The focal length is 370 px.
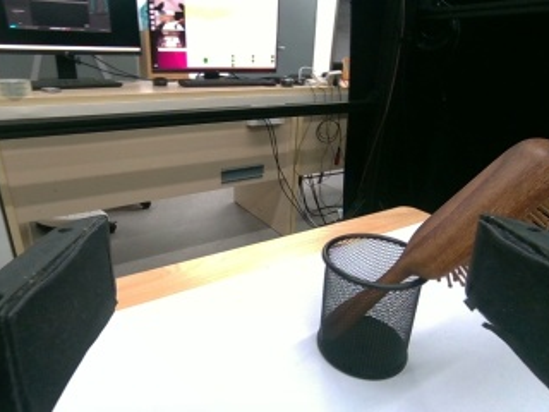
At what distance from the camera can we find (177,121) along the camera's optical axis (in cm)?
107.8

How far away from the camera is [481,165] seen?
1.420 metres

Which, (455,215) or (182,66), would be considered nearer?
(455,215)

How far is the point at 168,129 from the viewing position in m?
1.381

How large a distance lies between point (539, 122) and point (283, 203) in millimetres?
1045

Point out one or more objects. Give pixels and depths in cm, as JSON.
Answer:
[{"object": "monitors", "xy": [124, 33], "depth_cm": 151.7}]

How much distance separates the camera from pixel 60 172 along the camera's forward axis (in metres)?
1.237

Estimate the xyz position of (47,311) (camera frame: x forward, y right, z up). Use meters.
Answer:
(0.063, -0.041, -0.019)

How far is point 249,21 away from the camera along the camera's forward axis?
5.571 ft

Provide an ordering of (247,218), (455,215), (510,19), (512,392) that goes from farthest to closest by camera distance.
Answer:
(247,218)
(510,19)
(512,392)
(455,215)

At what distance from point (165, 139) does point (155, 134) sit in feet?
0.147

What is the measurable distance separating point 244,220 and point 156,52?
3.134 feet

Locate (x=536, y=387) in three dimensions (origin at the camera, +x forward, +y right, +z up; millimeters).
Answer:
(330, 222, -154)

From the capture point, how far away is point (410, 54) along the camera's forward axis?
141.3 cm

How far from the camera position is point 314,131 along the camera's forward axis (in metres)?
1.753

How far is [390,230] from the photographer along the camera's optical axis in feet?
2.080

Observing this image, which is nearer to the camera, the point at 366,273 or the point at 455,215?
the point at 455,215

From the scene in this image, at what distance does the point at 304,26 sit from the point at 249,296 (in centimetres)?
520.1
